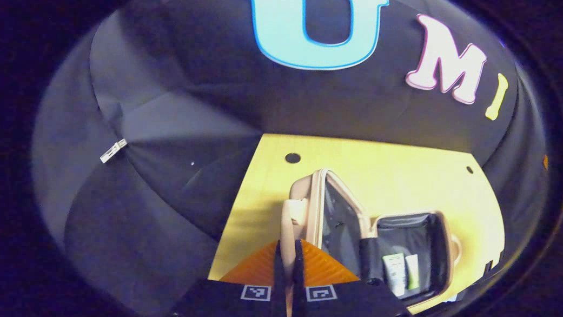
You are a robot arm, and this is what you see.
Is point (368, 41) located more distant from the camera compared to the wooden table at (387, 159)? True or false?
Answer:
false
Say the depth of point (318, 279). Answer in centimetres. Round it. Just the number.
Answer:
8
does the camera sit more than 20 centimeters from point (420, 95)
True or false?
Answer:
true
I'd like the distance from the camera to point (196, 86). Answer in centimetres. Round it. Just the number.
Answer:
46
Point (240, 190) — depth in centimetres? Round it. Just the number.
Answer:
52
